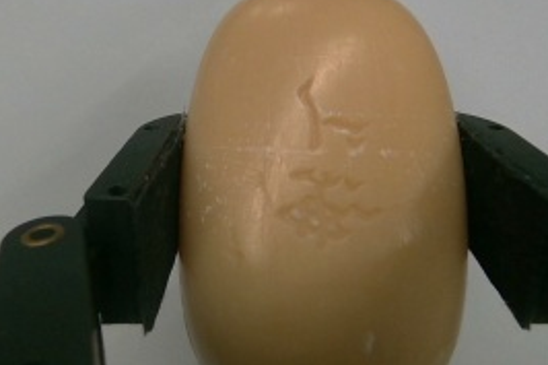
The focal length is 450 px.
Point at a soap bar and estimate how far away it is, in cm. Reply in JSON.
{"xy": [322, 229], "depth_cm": 7.5}
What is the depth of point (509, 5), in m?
0.20
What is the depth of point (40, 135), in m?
0.17
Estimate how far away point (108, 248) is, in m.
0.07
